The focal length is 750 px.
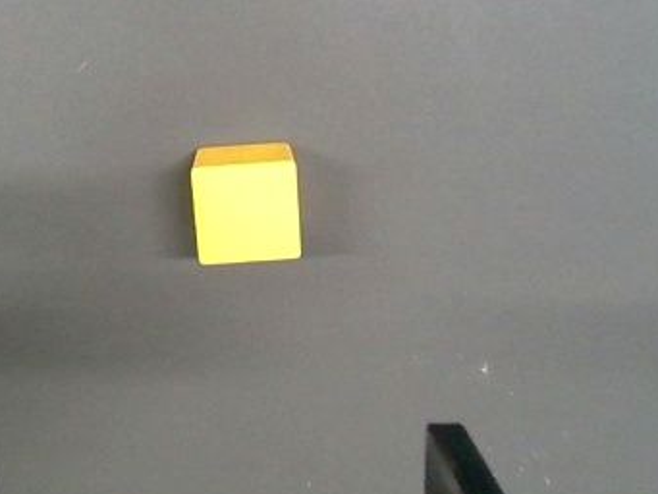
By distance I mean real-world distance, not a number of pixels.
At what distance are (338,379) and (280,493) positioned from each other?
83 millimetres

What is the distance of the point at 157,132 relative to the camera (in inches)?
15.36

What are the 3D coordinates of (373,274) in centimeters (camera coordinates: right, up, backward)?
(2.4, -1.5, -43.1)

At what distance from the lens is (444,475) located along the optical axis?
0.139m

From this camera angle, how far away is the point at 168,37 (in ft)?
1.234

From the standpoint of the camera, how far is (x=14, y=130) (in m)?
0.379

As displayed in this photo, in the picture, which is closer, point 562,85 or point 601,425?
point 562,85

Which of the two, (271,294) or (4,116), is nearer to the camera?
(4,116)

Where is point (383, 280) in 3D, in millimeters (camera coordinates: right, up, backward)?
(29, -18, -433)

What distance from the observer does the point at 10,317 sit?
0.411 metres

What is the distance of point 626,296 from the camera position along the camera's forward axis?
45.5 cm

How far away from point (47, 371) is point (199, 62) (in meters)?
0.199

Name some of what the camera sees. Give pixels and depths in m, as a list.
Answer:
- block (247, 203): 0.361 m

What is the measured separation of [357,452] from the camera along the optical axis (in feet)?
1.525

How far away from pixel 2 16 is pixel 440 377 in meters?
0.317

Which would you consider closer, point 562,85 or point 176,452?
point 562,85

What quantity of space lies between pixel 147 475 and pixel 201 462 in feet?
0.111

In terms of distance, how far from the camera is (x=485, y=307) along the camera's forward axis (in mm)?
446
